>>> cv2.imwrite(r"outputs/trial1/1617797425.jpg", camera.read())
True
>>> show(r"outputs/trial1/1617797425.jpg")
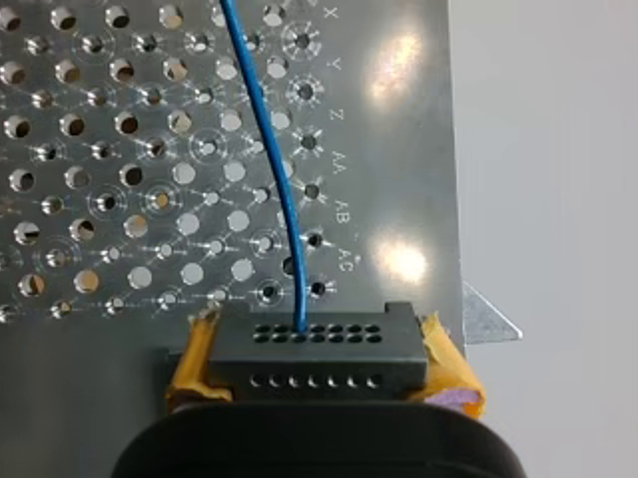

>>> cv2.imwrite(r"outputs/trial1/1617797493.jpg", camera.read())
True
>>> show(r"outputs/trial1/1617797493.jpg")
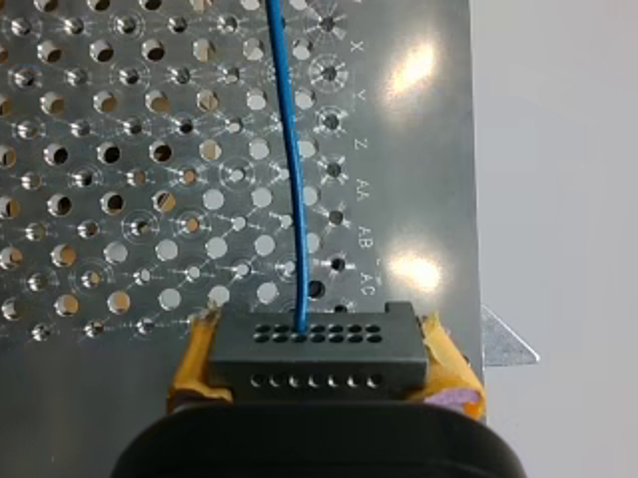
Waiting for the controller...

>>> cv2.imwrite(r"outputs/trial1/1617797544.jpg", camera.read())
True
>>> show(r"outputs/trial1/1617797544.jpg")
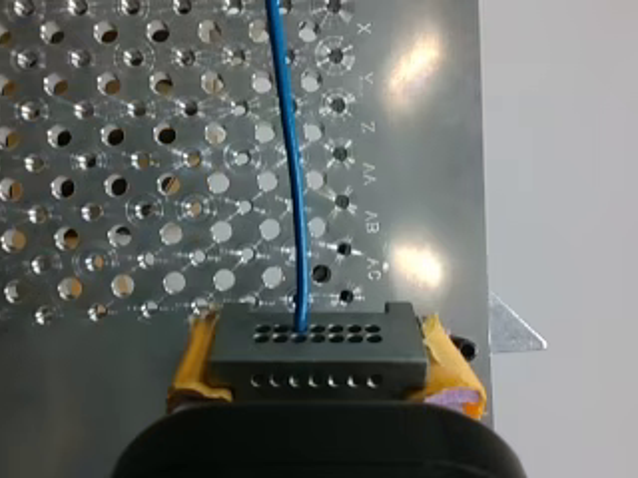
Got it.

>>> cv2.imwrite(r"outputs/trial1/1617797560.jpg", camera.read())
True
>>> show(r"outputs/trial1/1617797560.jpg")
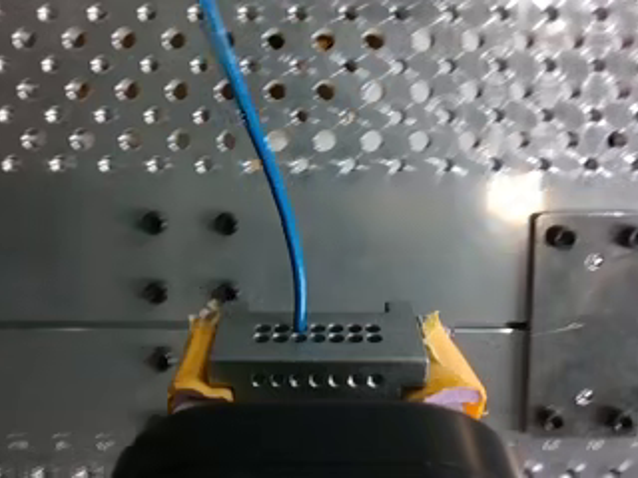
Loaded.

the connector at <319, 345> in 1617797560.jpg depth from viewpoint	11.4 cm
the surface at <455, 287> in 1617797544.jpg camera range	25.7 cm
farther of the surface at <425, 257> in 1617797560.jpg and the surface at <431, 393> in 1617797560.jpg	the surface at <425, 257> in 1617797560.jpg
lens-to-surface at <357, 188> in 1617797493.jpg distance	25.4 cm
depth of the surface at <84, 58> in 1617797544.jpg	23.6 cm
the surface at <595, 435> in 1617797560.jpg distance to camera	26.6 cm
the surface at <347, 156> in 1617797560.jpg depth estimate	25.1 cm
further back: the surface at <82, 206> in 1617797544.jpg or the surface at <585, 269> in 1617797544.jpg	the surface at <585, 269> in 1617797544.jpg
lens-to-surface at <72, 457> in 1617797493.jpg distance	23.8 cm
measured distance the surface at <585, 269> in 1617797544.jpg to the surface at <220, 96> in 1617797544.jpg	18.3 cm
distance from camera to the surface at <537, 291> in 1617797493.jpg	28.3 cm
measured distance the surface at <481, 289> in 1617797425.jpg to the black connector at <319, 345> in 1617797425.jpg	18.0 cm
